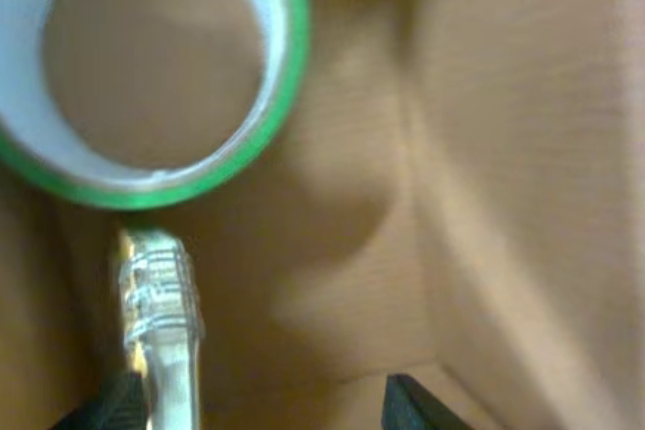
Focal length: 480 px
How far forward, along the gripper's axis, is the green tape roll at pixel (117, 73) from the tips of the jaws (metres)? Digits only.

0.101

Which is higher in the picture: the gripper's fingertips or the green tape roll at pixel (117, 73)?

the green tape roll at pixel (117, 73)

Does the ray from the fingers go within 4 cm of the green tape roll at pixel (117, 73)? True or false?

false

